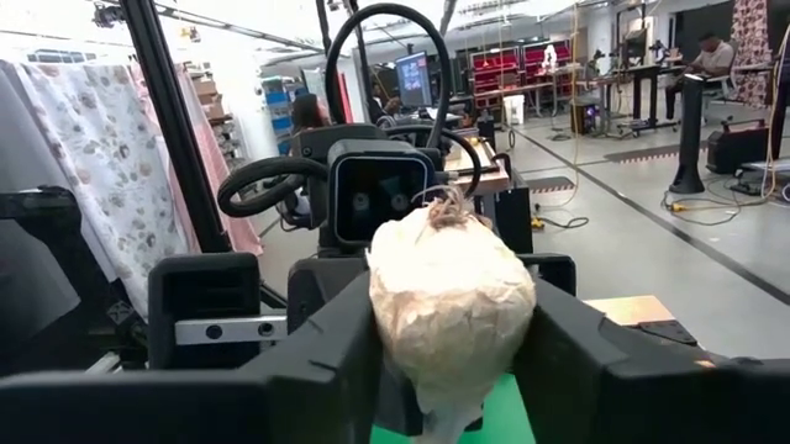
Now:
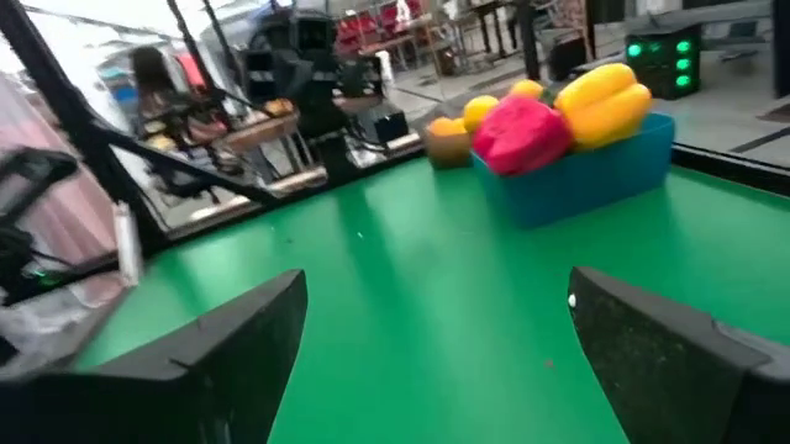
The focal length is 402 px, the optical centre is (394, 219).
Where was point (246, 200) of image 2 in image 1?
hidden
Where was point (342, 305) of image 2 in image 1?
out of view
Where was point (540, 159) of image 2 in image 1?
out of view
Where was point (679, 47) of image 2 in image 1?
out of view
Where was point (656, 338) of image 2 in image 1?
on the gripper
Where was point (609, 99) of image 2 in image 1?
out of view
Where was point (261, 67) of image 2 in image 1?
moved
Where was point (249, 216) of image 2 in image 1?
hidden
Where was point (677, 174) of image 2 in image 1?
out of view
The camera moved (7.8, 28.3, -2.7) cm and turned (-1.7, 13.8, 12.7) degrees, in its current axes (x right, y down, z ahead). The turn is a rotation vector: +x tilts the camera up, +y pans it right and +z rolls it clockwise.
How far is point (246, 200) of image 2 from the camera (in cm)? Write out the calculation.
In image 1: hidden, so can't triangulate
Depth ≈ 81.6 cm
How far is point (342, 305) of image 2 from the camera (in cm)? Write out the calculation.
In image 1: out of view, so can't triangulate
Depth ≈ 43.3 cm
